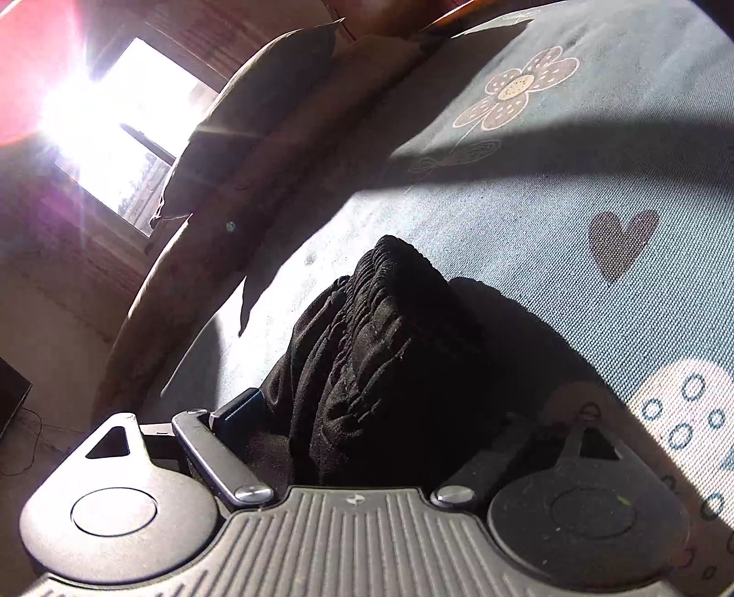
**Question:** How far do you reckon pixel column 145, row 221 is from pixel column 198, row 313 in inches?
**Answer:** ~81.6 inches.

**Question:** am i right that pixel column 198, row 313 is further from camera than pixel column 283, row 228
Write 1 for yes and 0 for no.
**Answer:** 1

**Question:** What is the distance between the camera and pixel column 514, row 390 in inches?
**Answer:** ~4.9 inches.

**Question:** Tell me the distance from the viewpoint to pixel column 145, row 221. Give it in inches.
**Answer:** ~92.4 inches.

